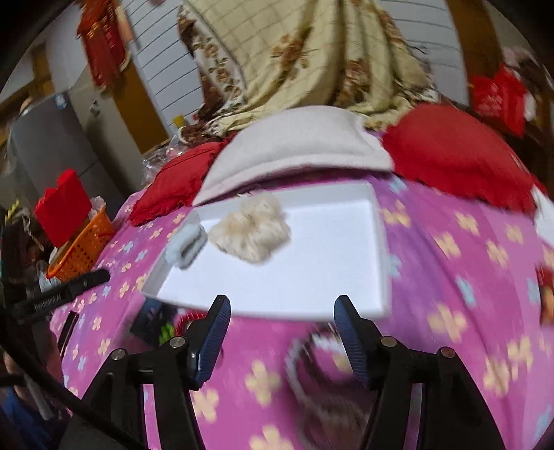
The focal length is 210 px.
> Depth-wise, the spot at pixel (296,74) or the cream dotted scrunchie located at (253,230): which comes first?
The cream dotted scrunchie located at (253,230)
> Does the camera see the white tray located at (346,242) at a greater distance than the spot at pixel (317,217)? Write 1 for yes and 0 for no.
0
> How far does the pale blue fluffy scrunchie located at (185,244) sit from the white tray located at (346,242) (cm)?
24.5cm
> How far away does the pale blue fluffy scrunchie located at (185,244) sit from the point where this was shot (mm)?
324mm
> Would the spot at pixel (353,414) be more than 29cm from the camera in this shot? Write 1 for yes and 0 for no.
0
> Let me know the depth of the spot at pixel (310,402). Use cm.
14.8cm
